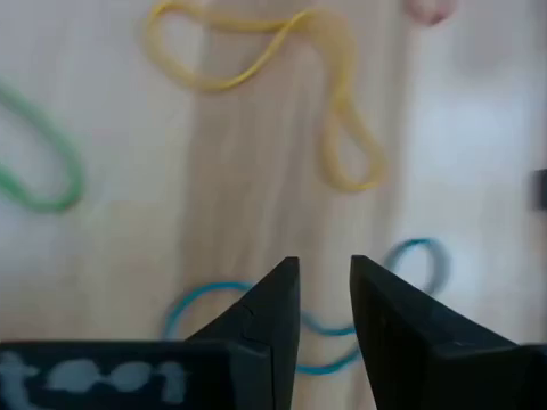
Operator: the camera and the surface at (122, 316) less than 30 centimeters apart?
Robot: Yes.
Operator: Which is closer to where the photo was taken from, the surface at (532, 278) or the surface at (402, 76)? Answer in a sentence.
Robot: Of the surface at (532, 278) and the surface at (402, 76), the lower depth value goes to the surface at (402, 76).
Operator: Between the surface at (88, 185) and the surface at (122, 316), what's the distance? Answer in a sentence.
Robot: The direct distance between the surface at (88, 185) and the surface at (122, 316) works out to 4.6 centimeters.
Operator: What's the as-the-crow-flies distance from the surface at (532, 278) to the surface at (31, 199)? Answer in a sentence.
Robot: The estimated distance from the surface at (31, 199) to the surface at (532, 278) is 25.8 centimeters.
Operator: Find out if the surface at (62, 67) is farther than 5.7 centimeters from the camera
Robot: Yes.
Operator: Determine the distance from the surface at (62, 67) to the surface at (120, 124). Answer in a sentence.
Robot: Going straight from the surface at (62, 67) to the surface at (120, 124) covers 2.5 centimeters.
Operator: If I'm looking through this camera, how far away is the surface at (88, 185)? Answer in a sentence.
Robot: The camera sees the surface at (88, 185) at a depth of 12.8 centimeters.
